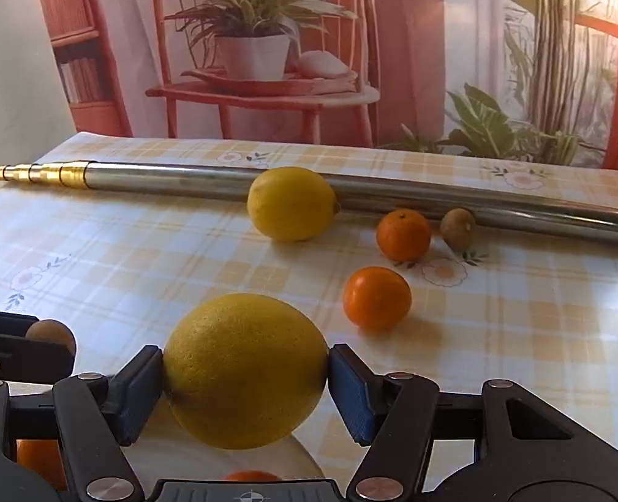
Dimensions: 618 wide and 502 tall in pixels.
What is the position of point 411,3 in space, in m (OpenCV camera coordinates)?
(0.167, -0.373, 0.617)

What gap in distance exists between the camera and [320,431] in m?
0.215

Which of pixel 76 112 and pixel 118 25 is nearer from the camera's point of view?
pixel 118 25

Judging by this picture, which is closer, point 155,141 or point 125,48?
point 155,141

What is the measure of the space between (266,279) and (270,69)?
1.843 ft

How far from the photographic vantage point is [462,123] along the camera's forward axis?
70.6 centimetres

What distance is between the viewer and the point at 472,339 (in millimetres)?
254

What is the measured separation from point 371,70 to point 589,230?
505mm

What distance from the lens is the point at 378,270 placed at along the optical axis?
25.9cm

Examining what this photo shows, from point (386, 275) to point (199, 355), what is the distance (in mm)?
154

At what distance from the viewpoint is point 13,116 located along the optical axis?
3.580 ft

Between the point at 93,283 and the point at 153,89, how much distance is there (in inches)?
26.11

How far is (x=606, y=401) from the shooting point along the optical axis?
0.203m

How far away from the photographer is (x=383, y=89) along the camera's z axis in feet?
2.370

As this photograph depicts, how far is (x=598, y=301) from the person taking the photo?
263 millimetres

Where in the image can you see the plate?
(304, 460)

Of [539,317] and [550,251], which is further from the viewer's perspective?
[550,251]

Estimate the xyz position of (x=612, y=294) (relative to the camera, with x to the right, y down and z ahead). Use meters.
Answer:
(0.212, 0.029, 0.266)

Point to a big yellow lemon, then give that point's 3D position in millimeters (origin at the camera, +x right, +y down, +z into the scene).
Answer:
(246, 371), at (-16, 33, 120)
